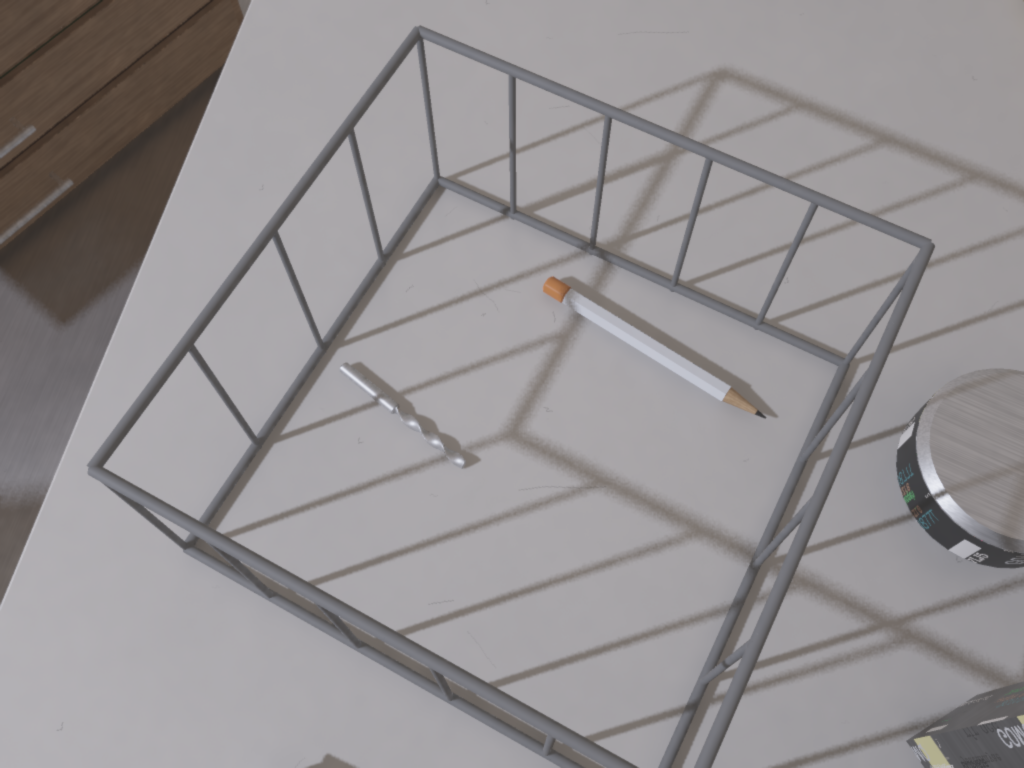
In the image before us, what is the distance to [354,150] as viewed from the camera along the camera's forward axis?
42.3cm

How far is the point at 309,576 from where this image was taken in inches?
17.60

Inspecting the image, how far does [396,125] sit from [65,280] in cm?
104.0

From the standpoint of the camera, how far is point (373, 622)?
0.326 metres

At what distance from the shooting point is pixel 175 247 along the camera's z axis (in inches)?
20.34

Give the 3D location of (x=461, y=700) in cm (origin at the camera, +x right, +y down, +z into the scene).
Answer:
(-2.1, 13.3, 42.0)

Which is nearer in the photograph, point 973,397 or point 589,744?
point 589,744

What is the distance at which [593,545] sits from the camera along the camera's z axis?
1.482ft

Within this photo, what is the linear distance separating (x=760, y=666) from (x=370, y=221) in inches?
10.50

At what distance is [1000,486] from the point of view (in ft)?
1.395

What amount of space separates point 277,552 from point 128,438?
0.094m

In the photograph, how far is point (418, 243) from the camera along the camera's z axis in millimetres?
517

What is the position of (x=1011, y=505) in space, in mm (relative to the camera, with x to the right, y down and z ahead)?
(210, 51, 422)

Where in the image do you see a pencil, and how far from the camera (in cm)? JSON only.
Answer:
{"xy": [647, 345], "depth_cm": 48.2}

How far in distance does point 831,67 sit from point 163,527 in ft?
1.399

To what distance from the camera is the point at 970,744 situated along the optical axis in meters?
0.364

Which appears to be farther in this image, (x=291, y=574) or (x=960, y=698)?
(x=960, y=698)

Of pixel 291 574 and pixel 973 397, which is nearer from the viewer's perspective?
pixel 291 574
